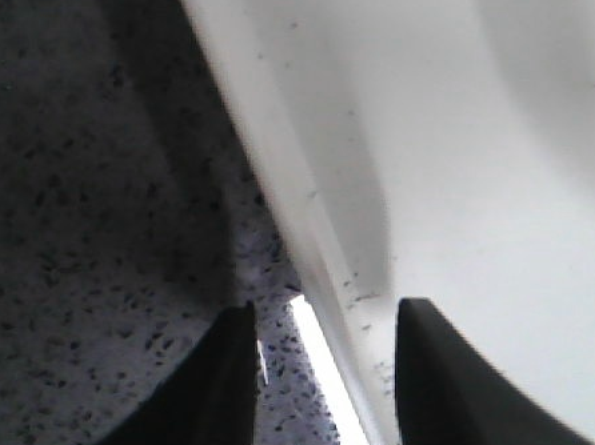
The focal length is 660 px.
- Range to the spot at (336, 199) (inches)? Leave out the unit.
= 5.1
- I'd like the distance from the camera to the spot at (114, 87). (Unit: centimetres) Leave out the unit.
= 12.1
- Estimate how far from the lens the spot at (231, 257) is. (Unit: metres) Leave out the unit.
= 0.132
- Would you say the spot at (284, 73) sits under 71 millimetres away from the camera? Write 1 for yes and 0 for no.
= 0
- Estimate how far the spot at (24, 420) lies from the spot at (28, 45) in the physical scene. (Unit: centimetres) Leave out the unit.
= 7.3
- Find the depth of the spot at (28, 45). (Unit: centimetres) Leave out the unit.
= 11.8
